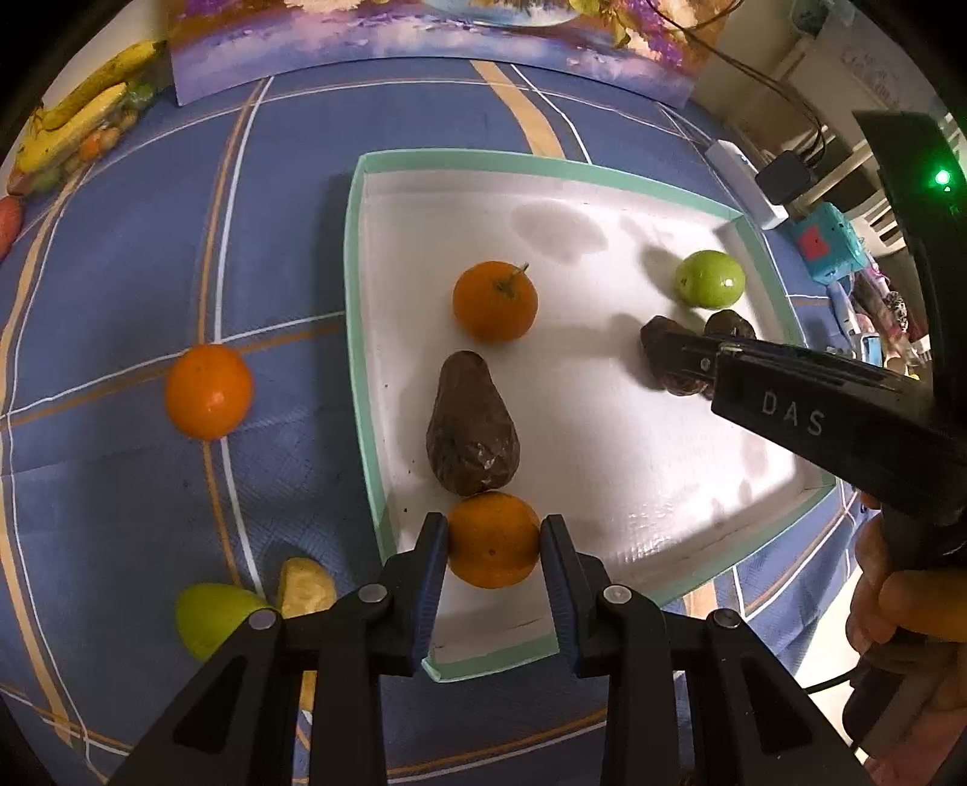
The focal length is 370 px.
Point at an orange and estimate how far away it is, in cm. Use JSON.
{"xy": [493, 541], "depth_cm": 11.2}
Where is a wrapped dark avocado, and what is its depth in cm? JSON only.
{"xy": [729, 323], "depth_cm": 16.9}
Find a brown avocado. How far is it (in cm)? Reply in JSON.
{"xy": [472, 423], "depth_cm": 12.2}
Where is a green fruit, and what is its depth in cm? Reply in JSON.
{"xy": [709, 277], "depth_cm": 17.4}
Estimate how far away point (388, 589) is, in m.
0.076
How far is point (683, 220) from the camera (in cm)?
22.1
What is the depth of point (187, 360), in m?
0.104
